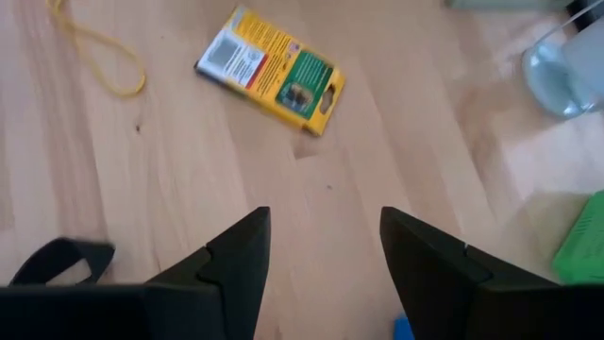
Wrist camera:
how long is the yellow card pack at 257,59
Around 11.2 cm, longest side.
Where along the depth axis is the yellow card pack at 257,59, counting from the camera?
Around 25.4 cm.
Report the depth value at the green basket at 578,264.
Approximately 28.4 cm.
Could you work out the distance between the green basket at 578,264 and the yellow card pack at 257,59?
It comes to 34.6 cm.
